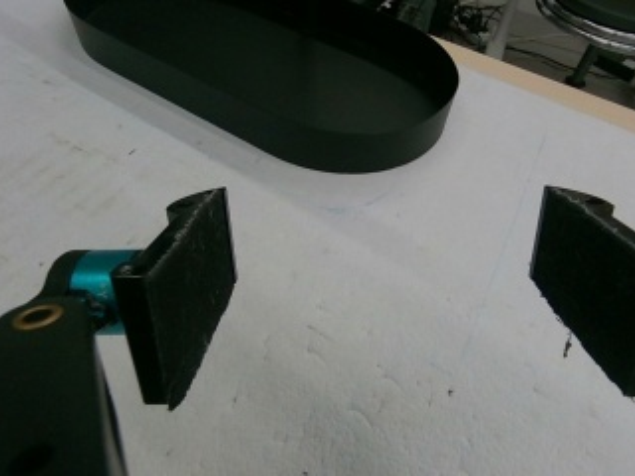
| farther item, the spot at pixel (626, 80) vs the spot at pixel (278, 352) | the spot at pixel (626, 80) |
| the spot at pixel (24, 383)-to-spot at pixel (457, 431) depth gap | 10.7 cm |
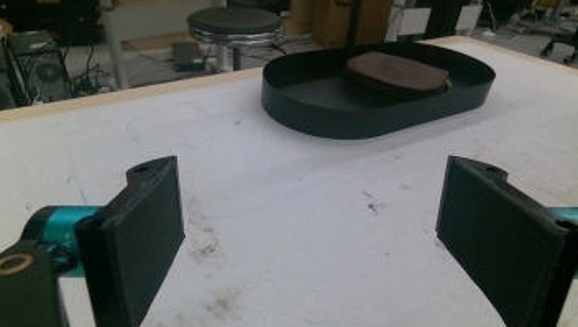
| farther item, the spot at pixel (342, 216) vs the spot at pixel (23, 23) | the spot at pixel (23, 23) |
| the spot at pixel (252, 308)-to-spot at pixel (424, 198) depth gap | 8.8 cm |
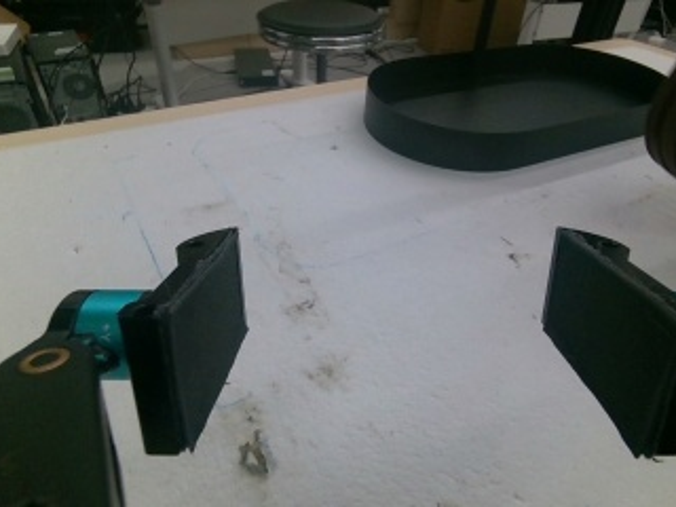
| farther item, the spot at pixel (410, 62) vs the spot at pixel (347, 343) | the spot at pixel (410, 62) |
| the spot at pixel (531, 442)-to-spot at pixel (117, 55) depth gap | 207.6 cm |
